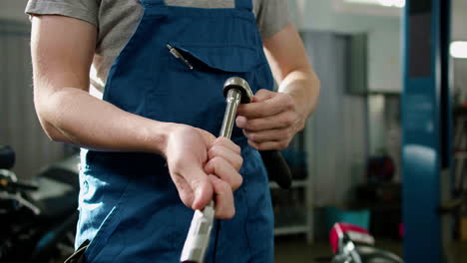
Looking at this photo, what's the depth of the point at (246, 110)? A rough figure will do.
115 centimeters.
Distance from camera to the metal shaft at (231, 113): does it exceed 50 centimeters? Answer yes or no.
Yes.
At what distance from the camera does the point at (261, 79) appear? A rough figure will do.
132 centimeters.
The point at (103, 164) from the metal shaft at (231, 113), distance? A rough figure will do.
29 centimeters.
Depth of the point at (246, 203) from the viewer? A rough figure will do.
127 centimeters.
